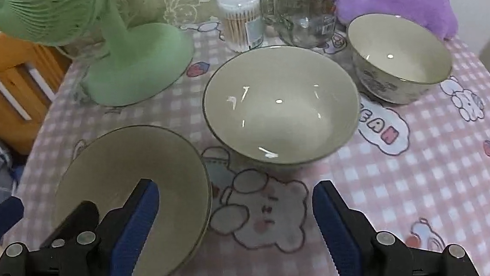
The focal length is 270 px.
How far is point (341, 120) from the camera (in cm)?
20.8
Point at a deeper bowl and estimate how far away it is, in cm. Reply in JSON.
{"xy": [280, 101], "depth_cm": 25.6}
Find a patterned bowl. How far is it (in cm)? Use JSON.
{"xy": [396, 57], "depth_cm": 27.4}
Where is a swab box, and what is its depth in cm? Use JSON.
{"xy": [239, 18], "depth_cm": 31.7}
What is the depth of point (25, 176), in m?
0.267
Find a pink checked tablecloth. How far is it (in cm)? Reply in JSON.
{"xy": [431, 165], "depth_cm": 21.5}
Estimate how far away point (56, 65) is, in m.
0.431
